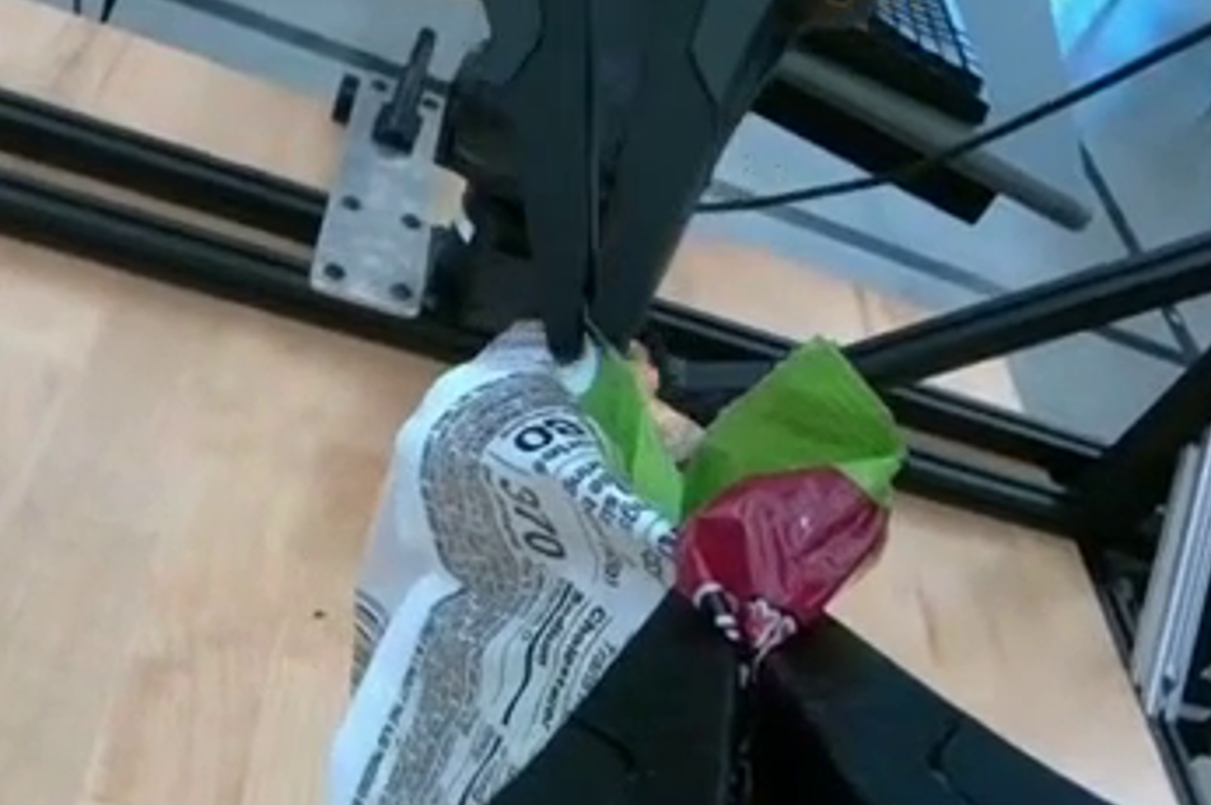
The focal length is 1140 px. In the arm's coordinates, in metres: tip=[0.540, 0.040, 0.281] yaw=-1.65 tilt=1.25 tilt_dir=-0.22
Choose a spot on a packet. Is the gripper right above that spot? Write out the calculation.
Packet: pixel (516, 579)
Spot straight below the gripper: (715, 612)
Offset right in the picture ≈ -0.015 m
Offset up in the picture ≈ 0.015 m
Picture right, in the arm's axes = (cos(yaw), sin(yaw)) = (cos(-1.65), sin(-1.65)) = (-0.079, -0.997)
Picture up, in the arm's axes = (-sin(yaw), cos(yaw)) = (0.997, -0.079)
Move = offset right × picture right + offset up × picture up = -0.015 × (-0.079, -0.997) + 0.015 × (0.997, -0.079) = (0.016, 0.014) m
Target = tip + move = (0.540, 0.040) + (0.016, 0.014) = (0.556, 0.054) m
Distance to move = √(0.016² + 0.014²) = 0.021 m
Lined up (within 0.02 m)? 0.021 ≥ 0.02, so no
